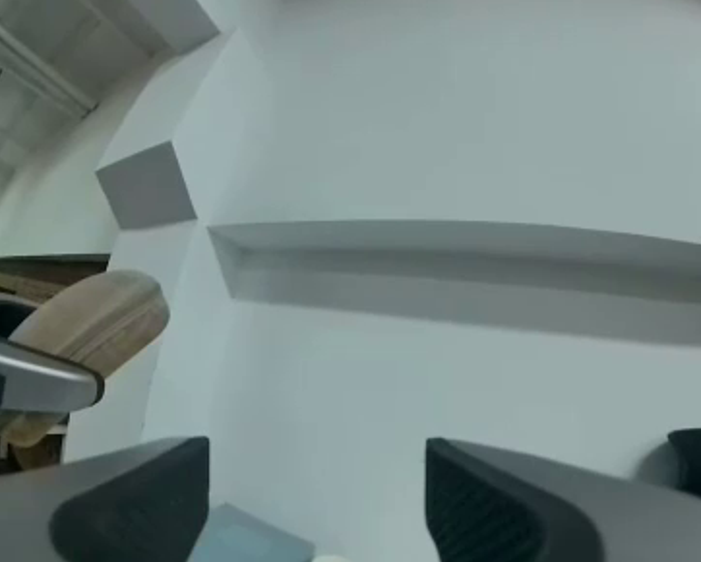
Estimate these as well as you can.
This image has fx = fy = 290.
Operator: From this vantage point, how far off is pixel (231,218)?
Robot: 66.3 centimetres
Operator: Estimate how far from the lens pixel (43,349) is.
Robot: 11.3 centimetres
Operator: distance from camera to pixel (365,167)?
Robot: 60.0 centimetres
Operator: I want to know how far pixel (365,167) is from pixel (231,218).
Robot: 33.6 centimetres
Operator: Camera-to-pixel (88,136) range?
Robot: 153.5 centimetres
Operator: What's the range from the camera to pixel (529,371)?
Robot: 53.6 centimetres
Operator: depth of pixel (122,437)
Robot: 51.1 centimetres
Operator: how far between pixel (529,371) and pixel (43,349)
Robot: 70.0 centimetres
